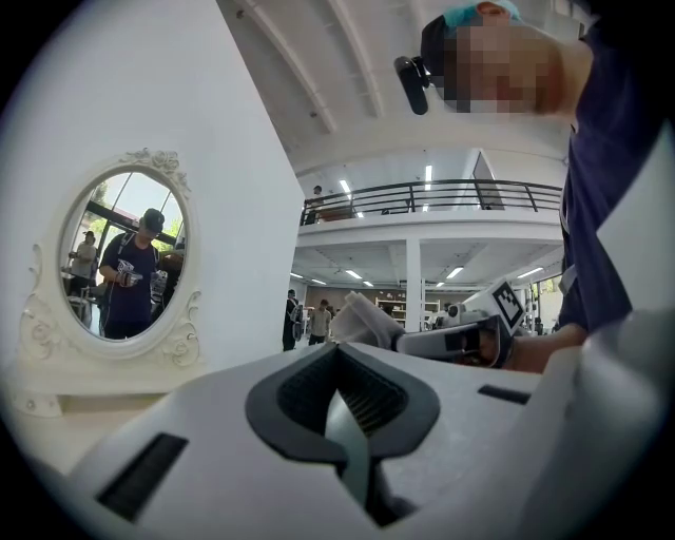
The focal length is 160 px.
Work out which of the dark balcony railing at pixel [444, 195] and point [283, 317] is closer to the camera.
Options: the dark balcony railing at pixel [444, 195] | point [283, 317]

point [283, 317]

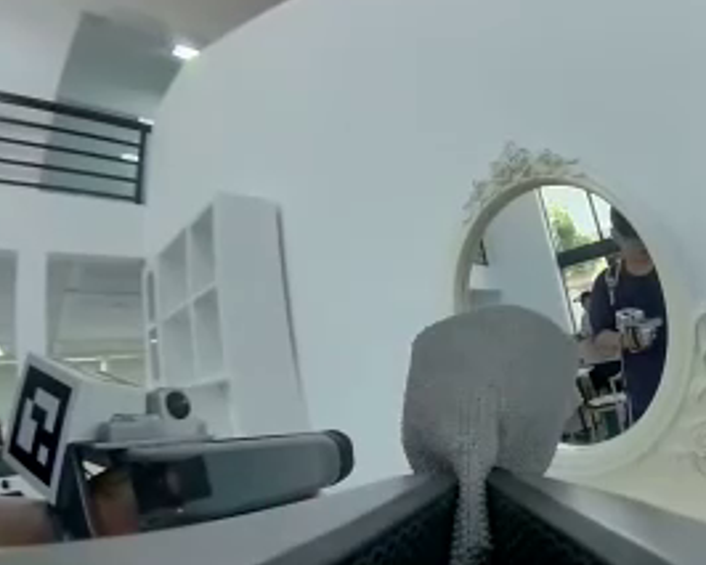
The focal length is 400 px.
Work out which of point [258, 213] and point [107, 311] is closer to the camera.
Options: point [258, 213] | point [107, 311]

point [258, 213]

